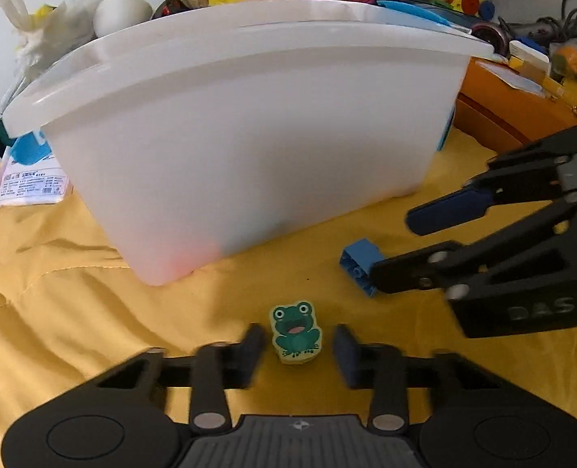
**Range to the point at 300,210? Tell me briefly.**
About 19.0 cm from the camera.

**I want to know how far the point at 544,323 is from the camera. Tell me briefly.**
I'd say 6.3 cm.

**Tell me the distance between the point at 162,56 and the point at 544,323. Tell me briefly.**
Best guess: 14.7 cm.

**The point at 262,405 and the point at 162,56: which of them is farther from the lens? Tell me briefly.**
The point at 262,405.

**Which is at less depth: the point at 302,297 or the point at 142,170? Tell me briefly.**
the point at 142,170

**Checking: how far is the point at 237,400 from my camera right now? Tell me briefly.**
About 13.3 cm.

